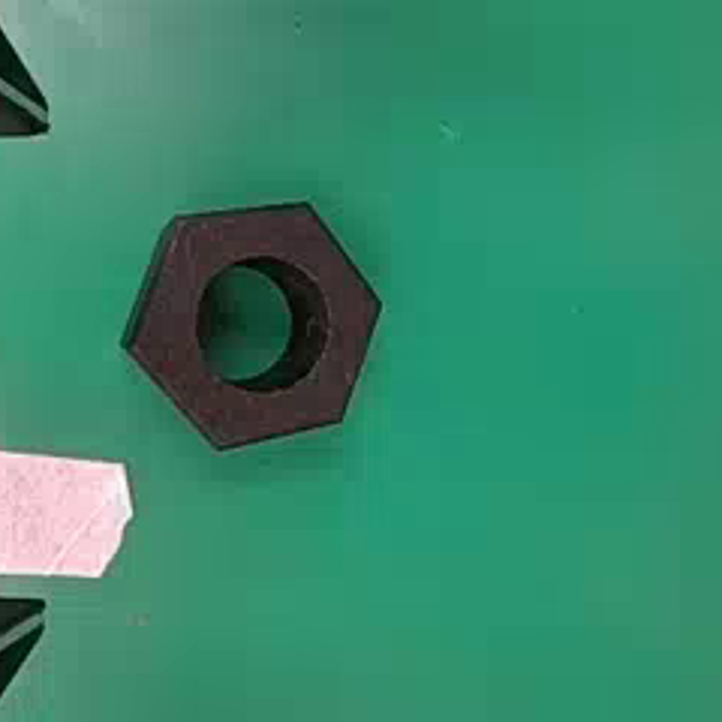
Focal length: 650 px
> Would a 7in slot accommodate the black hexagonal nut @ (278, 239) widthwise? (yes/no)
yes
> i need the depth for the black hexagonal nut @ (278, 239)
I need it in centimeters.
24.4
